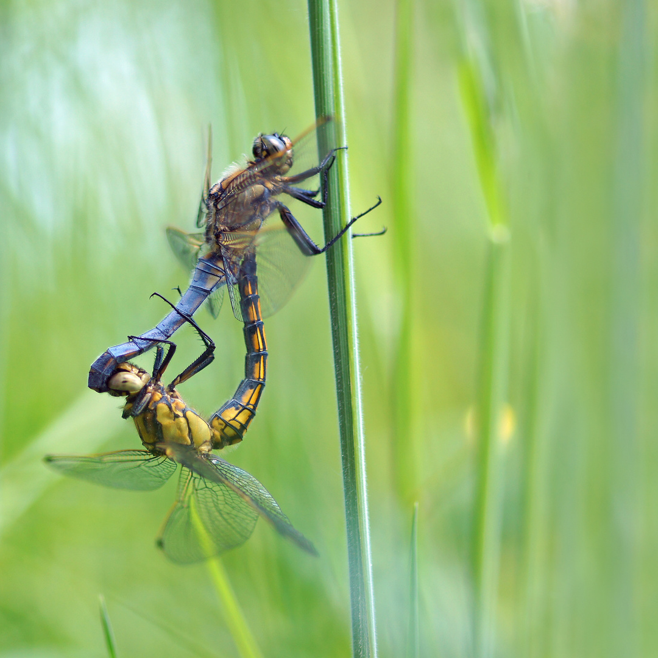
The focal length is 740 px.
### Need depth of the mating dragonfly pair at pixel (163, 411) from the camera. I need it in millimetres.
120

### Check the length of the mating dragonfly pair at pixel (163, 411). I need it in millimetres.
67

